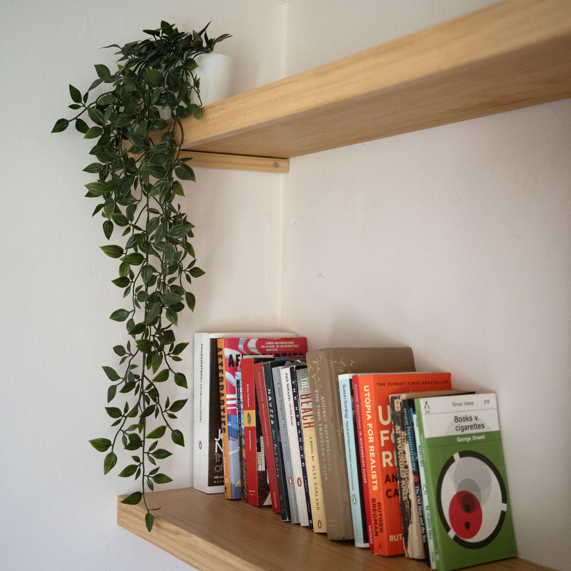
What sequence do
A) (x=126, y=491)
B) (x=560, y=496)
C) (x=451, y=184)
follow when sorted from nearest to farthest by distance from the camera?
(x=560, y=496) < (x=451, y=184) < (x=126, y=491)

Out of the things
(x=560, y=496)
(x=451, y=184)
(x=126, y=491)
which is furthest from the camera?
(x=126, y=491)

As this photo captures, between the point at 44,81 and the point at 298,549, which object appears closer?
the point at 298,549

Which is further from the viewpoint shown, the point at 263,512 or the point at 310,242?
the point at 310,242

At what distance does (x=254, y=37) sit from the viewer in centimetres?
126

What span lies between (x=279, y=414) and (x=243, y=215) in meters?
0.46

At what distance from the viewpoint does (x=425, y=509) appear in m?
0.77

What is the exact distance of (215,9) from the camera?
1206mm

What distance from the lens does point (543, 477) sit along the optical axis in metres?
0.79

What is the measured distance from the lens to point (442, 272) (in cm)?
94

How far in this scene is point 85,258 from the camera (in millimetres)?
1059

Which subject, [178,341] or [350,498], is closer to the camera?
[350,498]

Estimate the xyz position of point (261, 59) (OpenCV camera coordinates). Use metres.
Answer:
(-0.05, -0.49, 1.27)

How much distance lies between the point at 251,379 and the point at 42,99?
0.61 meters

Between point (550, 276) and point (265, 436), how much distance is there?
521 mm

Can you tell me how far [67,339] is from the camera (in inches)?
40.9

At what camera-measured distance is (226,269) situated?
47.9 inches

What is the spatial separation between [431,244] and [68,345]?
2.14ft

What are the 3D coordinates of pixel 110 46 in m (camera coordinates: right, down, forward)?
(-0.30, -0.41, 1.00)

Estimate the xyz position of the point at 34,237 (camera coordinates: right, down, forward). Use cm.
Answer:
(-43, -8, 101)

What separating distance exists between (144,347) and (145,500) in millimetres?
298

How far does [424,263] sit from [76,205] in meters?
0.62

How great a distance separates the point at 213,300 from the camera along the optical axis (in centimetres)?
120
